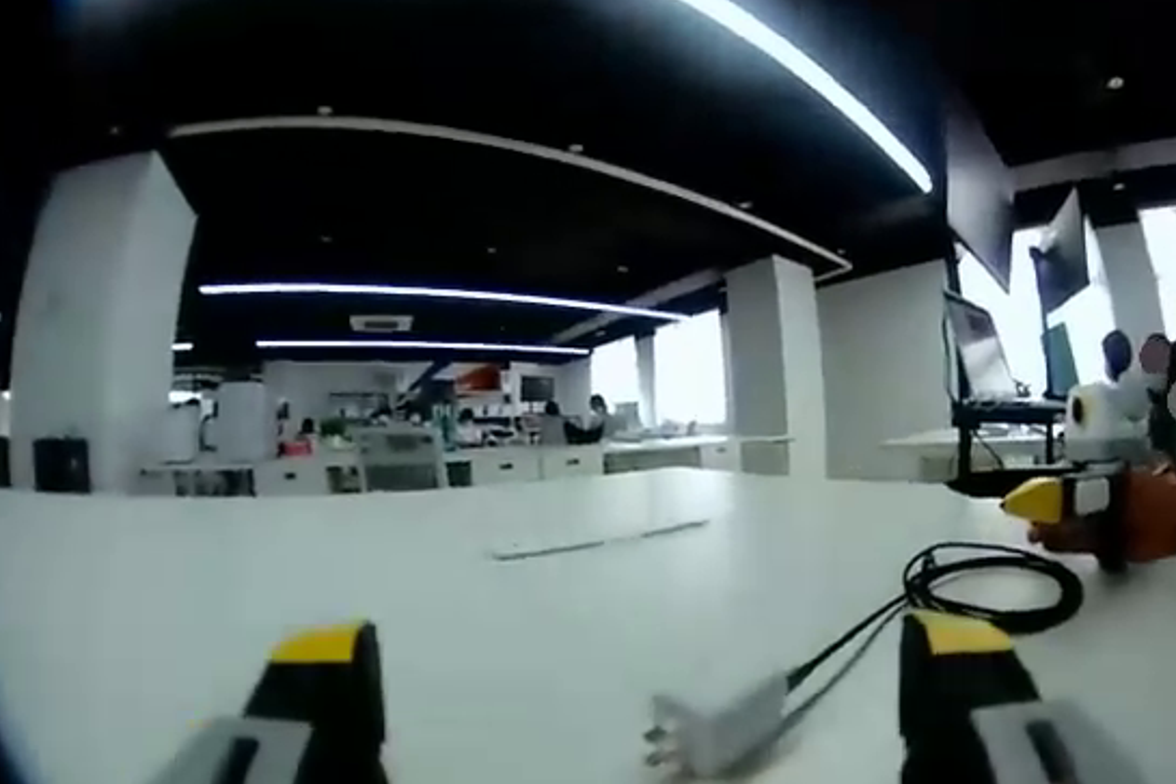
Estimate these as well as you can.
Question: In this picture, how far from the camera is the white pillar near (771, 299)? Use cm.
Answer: 451.9 cm

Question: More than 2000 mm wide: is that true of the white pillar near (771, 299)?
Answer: no

